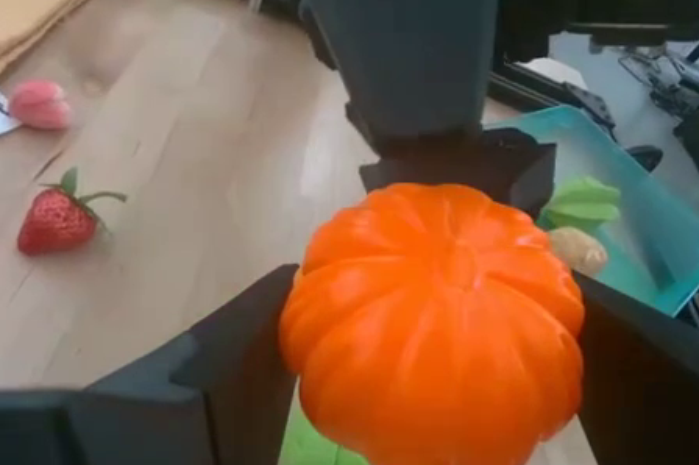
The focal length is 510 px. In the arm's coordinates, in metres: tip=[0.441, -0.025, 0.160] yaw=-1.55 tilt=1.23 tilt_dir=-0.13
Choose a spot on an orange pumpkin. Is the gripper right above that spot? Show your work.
Orange pumpkin: at (434, 330)
Where the gripper would land: (415, 295)
Gap right in the image ≈ -0.008 m (measured in the arm's xy plane; from this camera angle, the point appears right of the landing spot)
Gap up in the image ≈ -0.024 m
Image right, in the arm's axes = (cos(yaw), sin(yaw)) = (cos(-1.55), sin(-1.55)) = (0.021, -1.000)
Image up, in the arm's axes = (-sin(yaw), cos(yaw)) = (1.000, 0.021)
Move = gap right × image right + gap up × image up = -0.008 × (0.021, -1.000) + (-0.024) × (1.000, 0.021) = (-0.024, 0.007) m
Target = tip + move = (0.441, -0.025) + (-0.024, 0.007) = (0.417, -0.018) m
Length of the move = √((-0.024)² + 0.007²) = 0.025 m
Lined up (within 0.02 m)? 0.025 ≥ 0.02, so no
